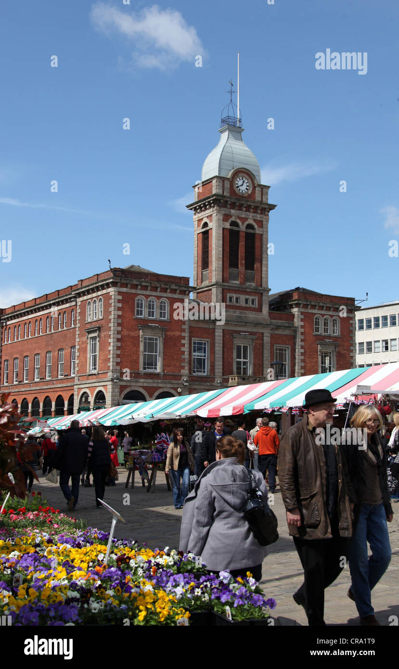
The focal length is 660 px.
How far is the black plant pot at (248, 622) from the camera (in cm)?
410.9
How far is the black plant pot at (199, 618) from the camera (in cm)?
436.3
